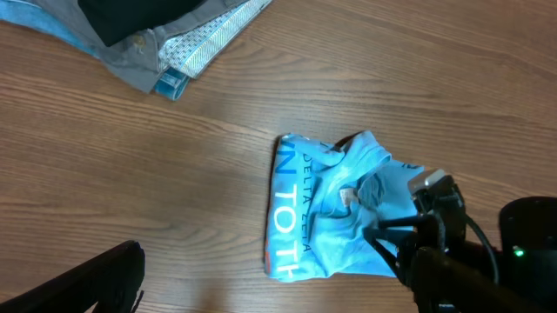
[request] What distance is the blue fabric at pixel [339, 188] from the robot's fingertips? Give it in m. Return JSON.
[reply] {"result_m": 0.336}
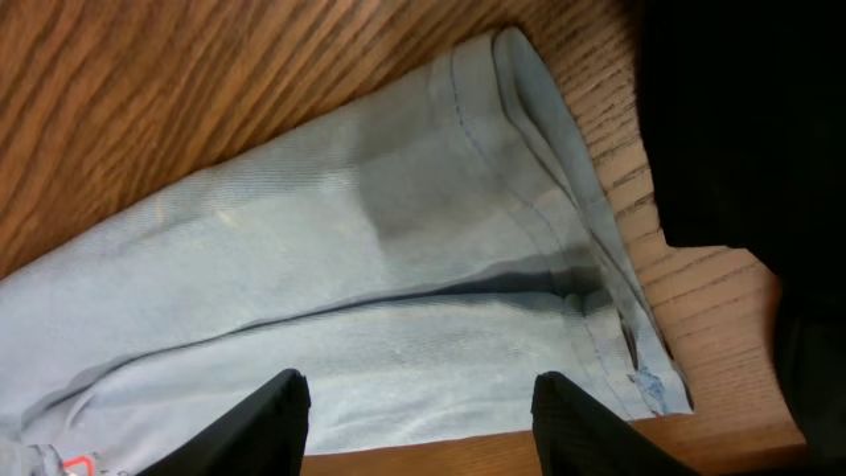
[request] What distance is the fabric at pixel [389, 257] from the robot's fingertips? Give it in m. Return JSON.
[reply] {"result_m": 0.063}
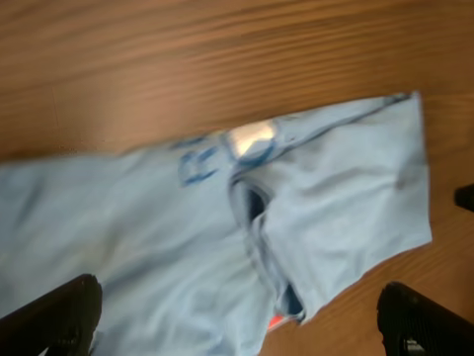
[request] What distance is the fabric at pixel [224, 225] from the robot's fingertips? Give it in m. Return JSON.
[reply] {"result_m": 0.198}
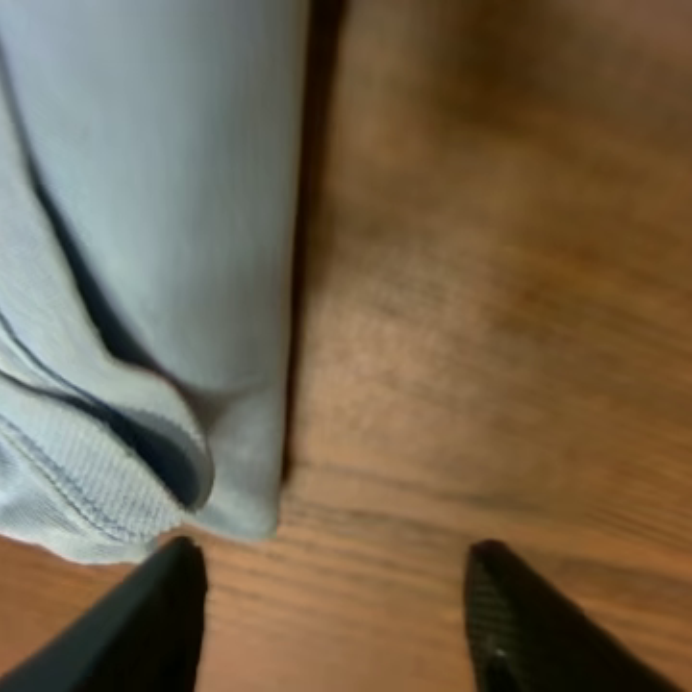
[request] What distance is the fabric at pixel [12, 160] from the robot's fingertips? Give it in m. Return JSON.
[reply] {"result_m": 0.078}
